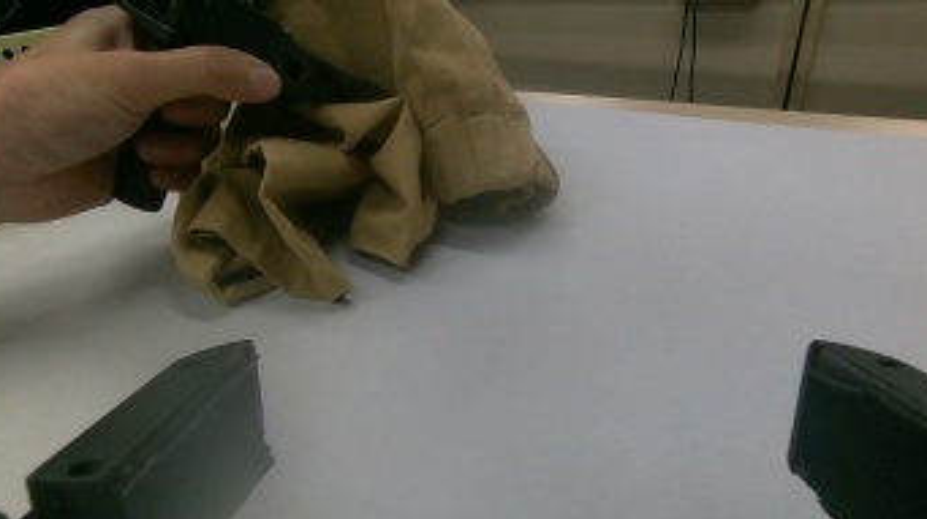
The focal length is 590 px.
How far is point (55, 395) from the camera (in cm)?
22.4
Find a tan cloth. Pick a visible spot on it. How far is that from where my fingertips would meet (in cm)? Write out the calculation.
Where the fingertips would meet: at (518, 371), depth ≈ 11.2 cm
Tan cloth: at (373, 158), depth ≈ 27.2 cm
Ahead = object depth − fingertip depth = 27.2 − 11.2 = 16.0 cm
Right of the fingertips ≈ -5.4 cm
Down from the fingertips ≈ -8.6 cm
Straight-line distance = √(ahead² + right² + down²) = √(16.0² + (-5.4)² + (-8.6)²) = 19.0 cm
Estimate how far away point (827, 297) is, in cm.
23.1
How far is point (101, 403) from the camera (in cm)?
21.8
